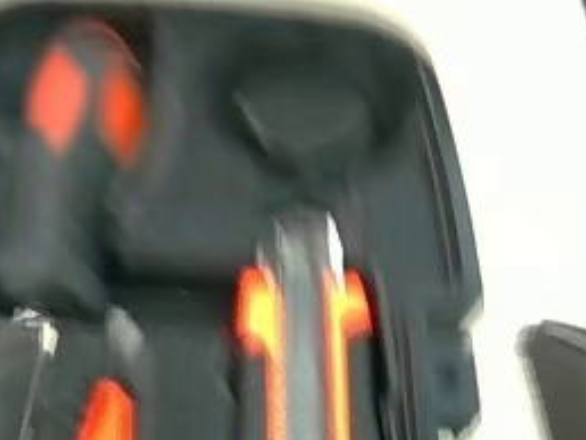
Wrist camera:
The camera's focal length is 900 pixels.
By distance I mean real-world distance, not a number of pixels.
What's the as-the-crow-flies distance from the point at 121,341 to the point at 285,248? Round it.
approximately 0.04 metres
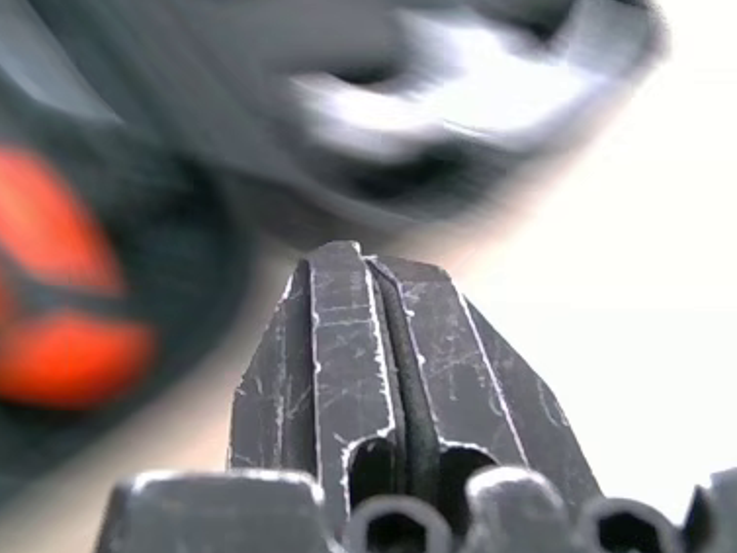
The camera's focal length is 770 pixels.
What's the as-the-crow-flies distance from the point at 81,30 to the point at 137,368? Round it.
approximately 0.07 metres
